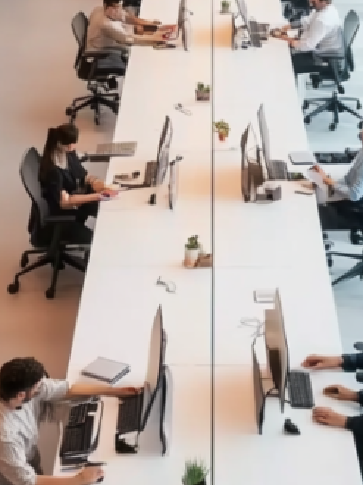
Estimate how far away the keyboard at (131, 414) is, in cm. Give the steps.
Edges: (140, 390), (138, 431)
Actual size ≈ 15.5 cm
Size in pixels = √((140 − 138)² + (431 − 390)²) = 41 px
Focal length ≈ 1490 px
Distance = focal length × actual size ÷ size in pixels = 1490 × 15.5 ÷ 41 = 563.3 cm
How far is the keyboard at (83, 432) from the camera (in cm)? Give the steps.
Edges: (88, 399), (75, 466)
Actual size ≈ 25.3 cm
Size in pixels = √((88 − 75)² + (466 − 399)²) = 68 px
Distance = focal length × actual size ÷ size in pixels = 1490 × 25.3 ÷ 68 = 554.4 cm
